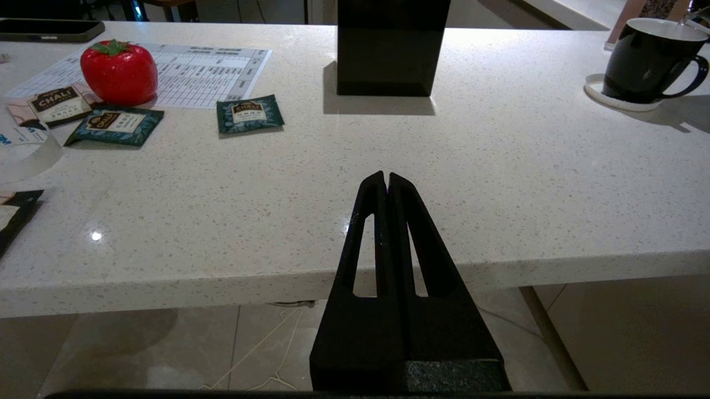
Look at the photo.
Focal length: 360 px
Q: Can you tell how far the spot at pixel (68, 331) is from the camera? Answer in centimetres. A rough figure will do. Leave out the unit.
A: 110
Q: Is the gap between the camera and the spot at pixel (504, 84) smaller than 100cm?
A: Yes.
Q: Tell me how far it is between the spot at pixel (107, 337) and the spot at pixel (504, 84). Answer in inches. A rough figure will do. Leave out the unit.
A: 50
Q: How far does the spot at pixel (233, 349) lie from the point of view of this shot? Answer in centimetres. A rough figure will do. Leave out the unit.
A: 108
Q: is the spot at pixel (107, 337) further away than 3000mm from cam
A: No.
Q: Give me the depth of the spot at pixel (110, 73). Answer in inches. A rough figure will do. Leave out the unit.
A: 16
